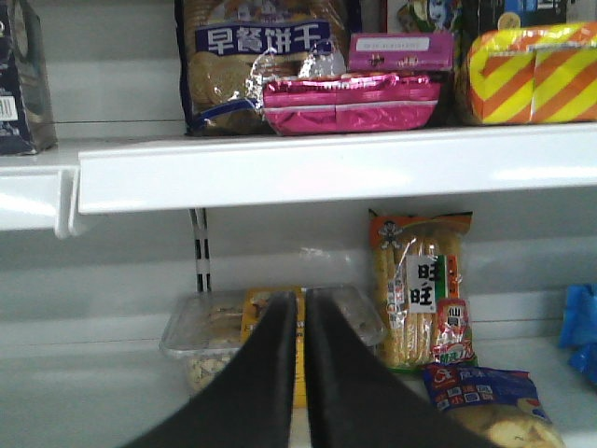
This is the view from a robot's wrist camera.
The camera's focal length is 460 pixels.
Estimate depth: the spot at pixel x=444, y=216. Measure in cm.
59.9

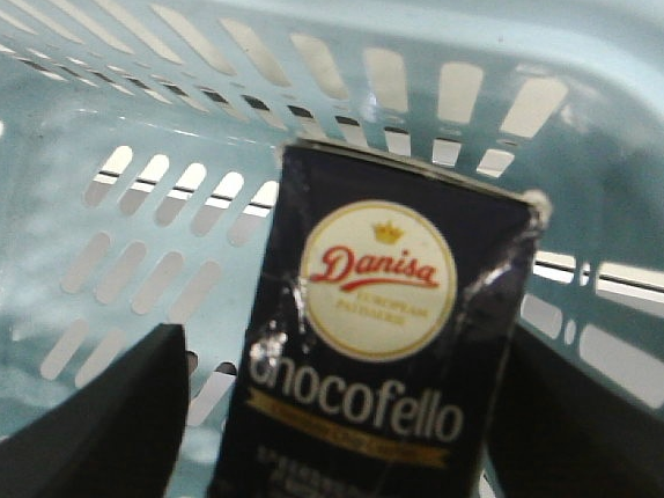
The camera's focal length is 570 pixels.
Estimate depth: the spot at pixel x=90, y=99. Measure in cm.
26.0

